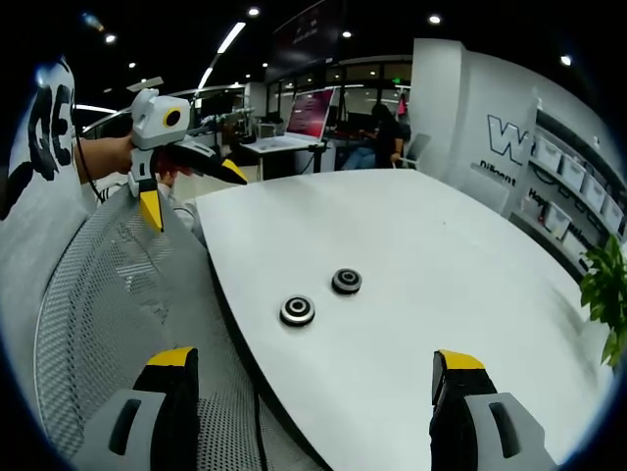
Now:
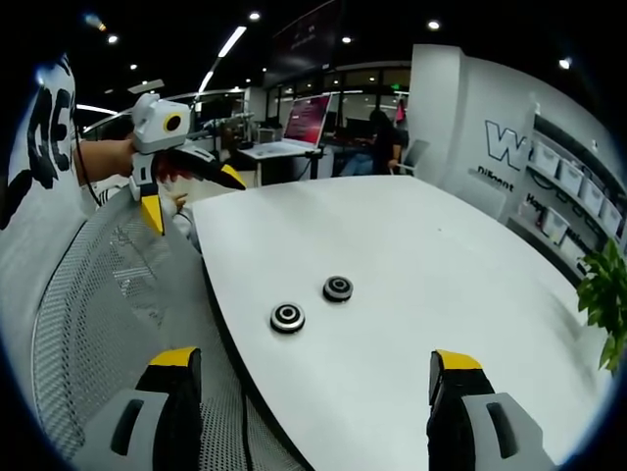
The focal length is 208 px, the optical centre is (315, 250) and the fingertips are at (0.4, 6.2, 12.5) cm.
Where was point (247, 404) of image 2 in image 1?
[259, 399]
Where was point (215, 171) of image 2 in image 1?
[215, 166]
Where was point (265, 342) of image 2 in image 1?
[275, 336]
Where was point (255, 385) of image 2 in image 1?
[265, 379]
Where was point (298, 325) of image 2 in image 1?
[308, 318]
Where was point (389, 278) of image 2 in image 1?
[396, 271]
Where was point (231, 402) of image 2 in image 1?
[241, 398]
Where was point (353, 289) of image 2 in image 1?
[362, 282]
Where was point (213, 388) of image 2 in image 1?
[220, 383]
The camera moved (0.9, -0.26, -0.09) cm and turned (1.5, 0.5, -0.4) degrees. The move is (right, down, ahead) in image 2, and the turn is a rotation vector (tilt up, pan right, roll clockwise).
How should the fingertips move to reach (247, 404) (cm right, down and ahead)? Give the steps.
In image 1: (259, 399)
Lens distortion: too large to triangulate
Depth by eye ≈ 17.1 cm
Right of the camera ≈ -7.4 cm
Down from the camera ≈ 16.7 cm
Offset = (right, down, depth) − fingertips = (-7.4, 16.7, 17.1) − (0.4, 6.2, 12.5) = (-7.8, 10.5, 4.6) cm
Between the fingers? no
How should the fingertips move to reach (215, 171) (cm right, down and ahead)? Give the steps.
In image 1: (215, 166)
Lens distortion: too large to triangulate
Depth by eye ≈ 22.9 cm
Right of the camera ≈ -12.8 cm
Down from the camera ≈ -10.1 cm
Offset = (right, down, depth) − fingertips = (-12.8, -10.1, 22.9) − (0.4, 6.2, 12.5) = (-13.2, -16.3, 10.4) cm
Between the fingers? no
